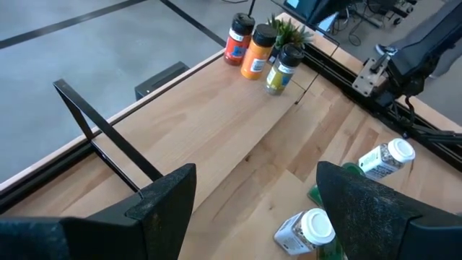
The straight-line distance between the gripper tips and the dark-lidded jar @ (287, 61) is 37.2 cm.
